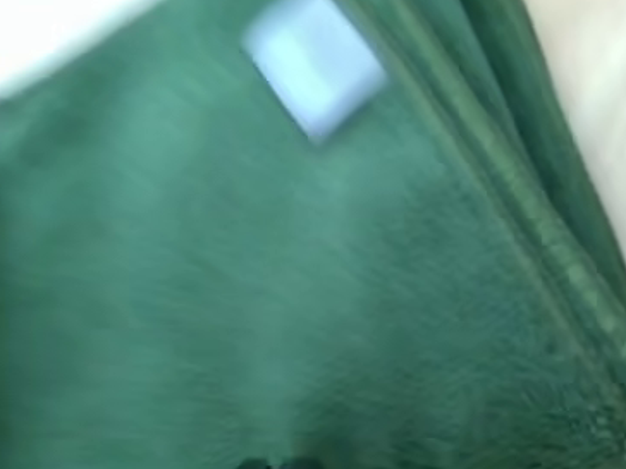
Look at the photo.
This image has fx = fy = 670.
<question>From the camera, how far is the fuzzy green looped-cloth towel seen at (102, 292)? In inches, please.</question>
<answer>Around 7.0 in.</answer>
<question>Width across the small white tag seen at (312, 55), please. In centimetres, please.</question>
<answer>It measures about 2.5 cm.</answer>
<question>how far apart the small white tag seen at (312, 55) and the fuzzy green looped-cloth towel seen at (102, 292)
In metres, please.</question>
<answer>Roughly 0.082 m.</answer>
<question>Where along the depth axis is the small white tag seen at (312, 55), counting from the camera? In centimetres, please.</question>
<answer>The depth is 16.2 cm.</answer>
